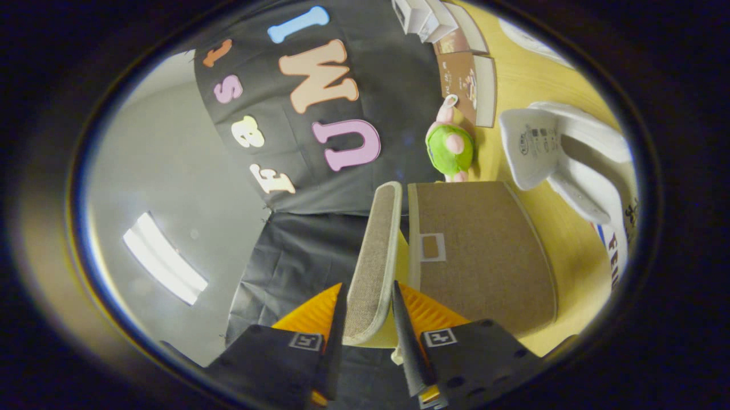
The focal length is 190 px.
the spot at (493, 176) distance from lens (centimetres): 29.2
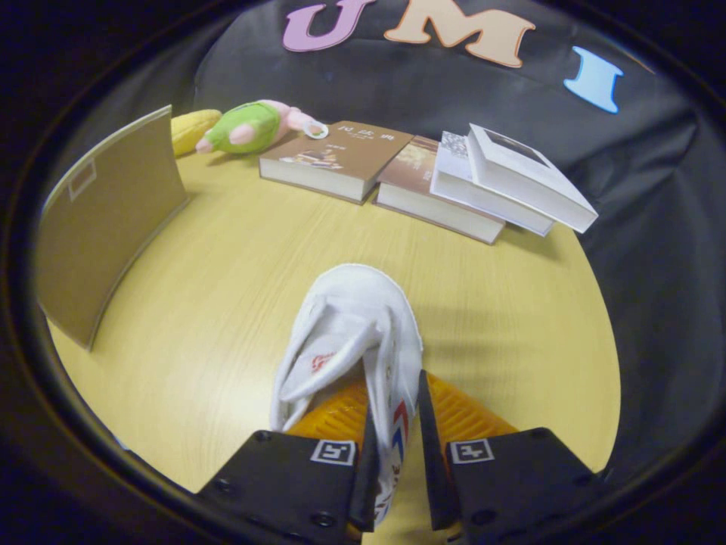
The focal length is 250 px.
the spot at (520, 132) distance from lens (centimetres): 45.9
